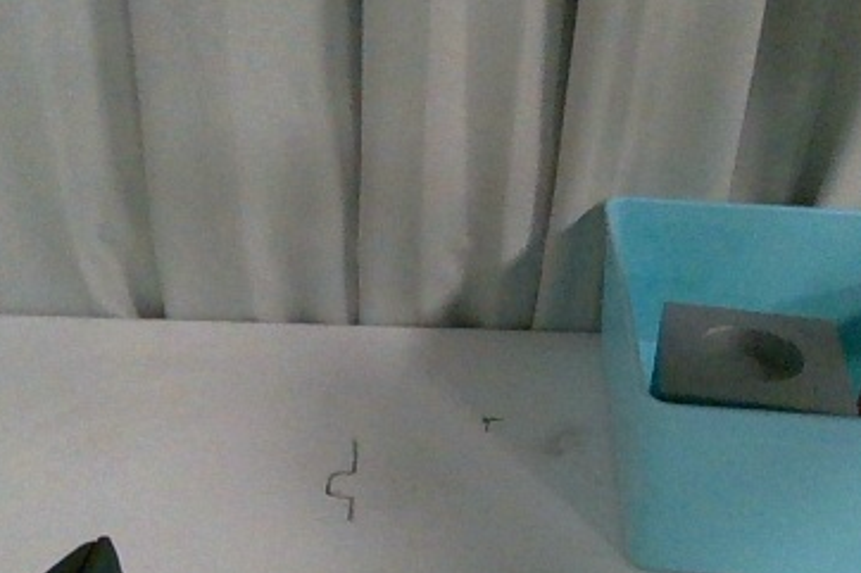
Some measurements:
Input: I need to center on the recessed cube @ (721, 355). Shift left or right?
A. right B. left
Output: A
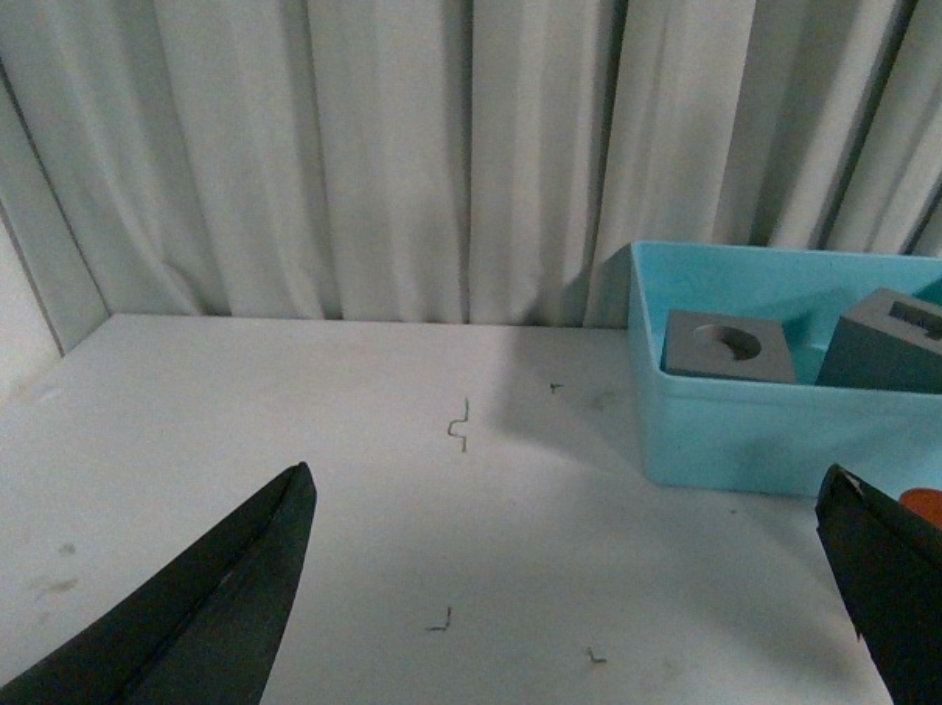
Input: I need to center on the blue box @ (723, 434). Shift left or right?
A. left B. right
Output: B
